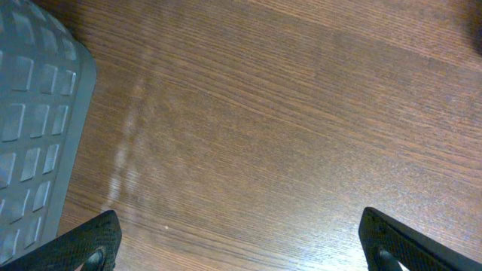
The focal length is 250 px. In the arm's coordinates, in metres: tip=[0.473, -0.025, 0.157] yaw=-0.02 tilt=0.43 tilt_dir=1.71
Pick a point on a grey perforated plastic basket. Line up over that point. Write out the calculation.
Grey perforated plastic basket: at (47, 64)
Where the gripper would land: (252, 162)
Gap right in the image ≈ -0.153 m
Gap up in the image ≈ 0.084 m
Image right, in the arm's axes = (cos(yaw), sin(yaw)) = (cos(-0.02), sin(-0.02)) = (1.000, -0.020)
Image up, in the arm's axes = (-sin(yaw), cos(yaw)) = (0.020, 1.000)
Move = gap right · image right + gap up · image up = -0.153 · (1.000, -0.020) + 0.084 · (0.020, 1.000) = (-0.151, 0.087) m
New position = tip + move = (0.473, -0.025) + (-0.151, 0.087) = (0.322, 0.062) m
Length of the move = √((-0.151)² + 0.087²) = 0.174 m
Lined up before moving (within 0.02 m)? 0.174 ≥ 0.02, so no
